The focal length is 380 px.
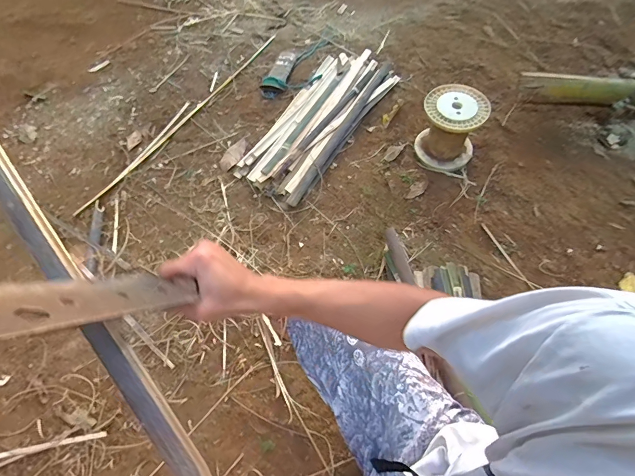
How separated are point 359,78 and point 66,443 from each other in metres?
1.51

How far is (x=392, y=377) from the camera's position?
597 millimetres

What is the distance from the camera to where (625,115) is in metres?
1.43

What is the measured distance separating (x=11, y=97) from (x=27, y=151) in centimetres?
38.3

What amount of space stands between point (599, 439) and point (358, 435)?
43.0cm

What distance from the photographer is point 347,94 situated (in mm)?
1484

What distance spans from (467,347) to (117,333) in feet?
1.04

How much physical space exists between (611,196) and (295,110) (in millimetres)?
1125

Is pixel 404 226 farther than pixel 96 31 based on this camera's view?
No

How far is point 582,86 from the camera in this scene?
4.496 feet

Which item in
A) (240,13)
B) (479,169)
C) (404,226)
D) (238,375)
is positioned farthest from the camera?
(240,13)

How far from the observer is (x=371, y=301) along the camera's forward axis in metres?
0.45

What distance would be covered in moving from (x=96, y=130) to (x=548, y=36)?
2162mm

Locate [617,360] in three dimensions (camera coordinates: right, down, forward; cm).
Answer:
(17.0, 7.0, 21.2)

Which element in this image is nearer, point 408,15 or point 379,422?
point 379,422

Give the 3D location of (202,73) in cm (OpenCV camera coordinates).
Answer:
(-49.5, -70.9, 161.3)

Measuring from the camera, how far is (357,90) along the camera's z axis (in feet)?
4.89

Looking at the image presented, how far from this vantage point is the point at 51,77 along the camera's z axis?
1595 mm

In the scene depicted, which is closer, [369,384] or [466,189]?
[369,384]

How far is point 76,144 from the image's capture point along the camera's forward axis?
1352 mm

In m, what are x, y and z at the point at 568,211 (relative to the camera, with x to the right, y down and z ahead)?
(0.796, -0.083, 1.191)

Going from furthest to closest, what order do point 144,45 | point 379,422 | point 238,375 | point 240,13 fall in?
point 240,13 → point 144,45 → point 238,375 → point 379,422

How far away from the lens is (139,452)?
0.80 metres
